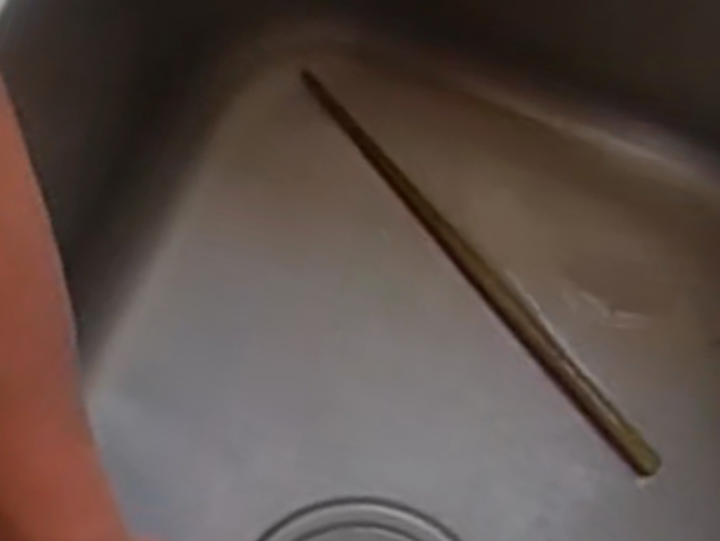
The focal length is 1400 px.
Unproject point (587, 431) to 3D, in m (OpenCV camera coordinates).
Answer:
(0.095, 0.067, 0.579)

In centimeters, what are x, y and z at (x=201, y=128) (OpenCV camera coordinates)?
(-6.9, -6.1, 60.8)

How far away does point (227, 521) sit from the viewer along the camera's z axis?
1.863ft

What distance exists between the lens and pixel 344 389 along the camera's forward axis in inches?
23.25

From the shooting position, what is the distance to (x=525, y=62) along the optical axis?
592mm

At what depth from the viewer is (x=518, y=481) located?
1.883ft

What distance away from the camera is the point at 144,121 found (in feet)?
1.986

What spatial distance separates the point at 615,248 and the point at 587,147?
0.044 metres

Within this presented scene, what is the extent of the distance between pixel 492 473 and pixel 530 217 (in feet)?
0.369

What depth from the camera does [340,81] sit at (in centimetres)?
60.6

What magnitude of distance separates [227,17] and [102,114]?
68 millimetres

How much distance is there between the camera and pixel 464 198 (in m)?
0.611

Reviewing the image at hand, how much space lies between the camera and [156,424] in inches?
22.92

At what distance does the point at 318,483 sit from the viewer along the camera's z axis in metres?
0.576

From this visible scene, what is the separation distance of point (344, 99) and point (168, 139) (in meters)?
0.078

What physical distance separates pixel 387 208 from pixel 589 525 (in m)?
0.160

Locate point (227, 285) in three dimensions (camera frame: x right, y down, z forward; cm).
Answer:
(-5.7, 0.7, 60.1)

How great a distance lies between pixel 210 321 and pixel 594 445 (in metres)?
0.170
